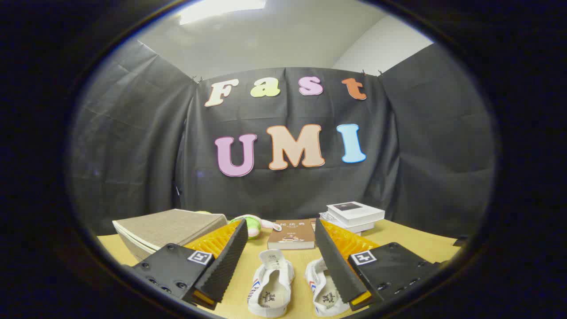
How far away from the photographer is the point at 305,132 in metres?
0.981

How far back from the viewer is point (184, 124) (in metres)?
0.981

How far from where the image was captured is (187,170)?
36.12 inches

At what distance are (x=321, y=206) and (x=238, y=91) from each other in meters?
1.223

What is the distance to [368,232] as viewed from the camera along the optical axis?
470 millimetres

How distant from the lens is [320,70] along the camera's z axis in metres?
1.086

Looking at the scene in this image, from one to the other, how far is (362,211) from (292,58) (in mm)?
1667

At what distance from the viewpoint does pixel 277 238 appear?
45.9 cm

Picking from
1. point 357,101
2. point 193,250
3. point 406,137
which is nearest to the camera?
point 193,250

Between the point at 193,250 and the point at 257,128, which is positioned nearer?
the point at 193,250

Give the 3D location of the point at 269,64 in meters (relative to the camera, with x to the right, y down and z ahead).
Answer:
(-0.181, -1.218, 1.161)

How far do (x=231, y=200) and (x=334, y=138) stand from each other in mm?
869

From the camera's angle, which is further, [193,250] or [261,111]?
[261,111]

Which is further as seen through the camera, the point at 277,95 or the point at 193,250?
the point at 277,95

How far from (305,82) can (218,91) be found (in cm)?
78.9

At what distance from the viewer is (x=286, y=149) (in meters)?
0.964

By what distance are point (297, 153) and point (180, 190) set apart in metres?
0.955

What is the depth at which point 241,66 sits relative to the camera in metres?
1.119

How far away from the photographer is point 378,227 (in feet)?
1.633

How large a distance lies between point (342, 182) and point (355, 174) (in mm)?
121

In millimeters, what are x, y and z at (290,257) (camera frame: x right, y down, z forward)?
(12, 331, 367)

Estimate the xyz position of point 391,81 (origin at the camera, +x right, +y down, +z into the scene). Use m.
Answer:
(0.969, -0.880, 0.838)

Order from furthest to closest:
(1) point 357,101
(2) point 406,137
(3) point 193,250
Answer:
(1) point 357,101
(2) point 406,137
(3) point 193,250
